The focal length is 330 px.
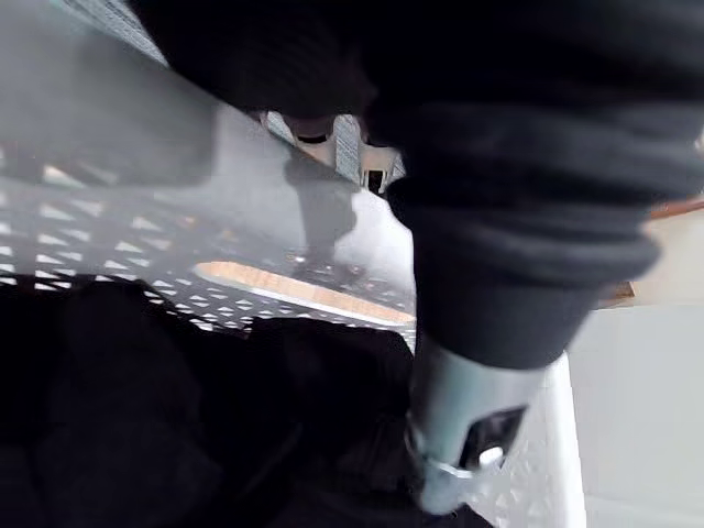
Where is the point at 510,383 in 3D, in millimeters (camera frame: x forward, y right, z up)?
(63, 29, -21)

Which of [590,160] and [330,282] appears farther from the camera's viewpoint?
[330,282]

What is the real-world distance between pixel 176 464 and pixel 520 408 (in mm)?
104

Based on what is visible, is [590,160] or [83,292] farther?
[83,292]

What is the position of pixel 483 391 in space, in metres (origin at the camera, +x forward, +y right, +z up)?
(0.064, 0.024, -0.022)

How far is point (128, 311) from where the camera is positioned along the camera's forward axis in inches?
4.45

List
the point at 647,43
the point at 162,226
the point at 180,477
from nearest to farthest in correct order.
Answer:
the point at 647,43, the point at 162,226, the point at 180,477

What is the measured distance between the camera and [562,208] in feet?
0.152

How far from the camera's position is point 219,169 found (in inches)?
2.90

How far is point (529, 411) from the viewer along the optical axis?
0.182 metres

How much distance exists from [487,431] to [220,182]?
0.080 meters

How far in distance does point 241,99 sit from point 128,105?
0.79 inches

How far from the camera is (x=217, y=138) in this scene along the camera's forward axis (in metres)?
0.070

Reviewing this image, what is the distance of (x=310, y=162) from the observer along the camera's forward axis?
0.297 feet

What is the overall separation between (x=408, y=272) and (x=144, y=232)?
0.089 metres

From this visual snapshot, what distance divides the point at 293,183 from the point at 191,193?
0.95 inches

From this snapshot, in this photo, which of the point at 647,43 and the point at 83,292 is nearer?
the point at 647,43

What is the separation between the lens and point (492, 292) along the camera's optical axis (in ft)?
0.179

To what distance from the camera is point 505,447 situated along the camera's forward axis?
7.4 centimetres

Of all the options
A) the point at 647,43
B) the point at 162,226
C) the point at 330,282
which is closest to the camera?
the point at 647,43

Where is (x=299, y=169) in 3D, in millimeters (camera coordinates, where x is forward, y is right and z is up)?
(87, -16, 28)

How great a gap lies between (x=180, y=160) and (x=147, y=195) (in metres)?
0.011

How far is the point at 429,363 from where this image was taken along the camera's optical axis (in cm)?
6.8
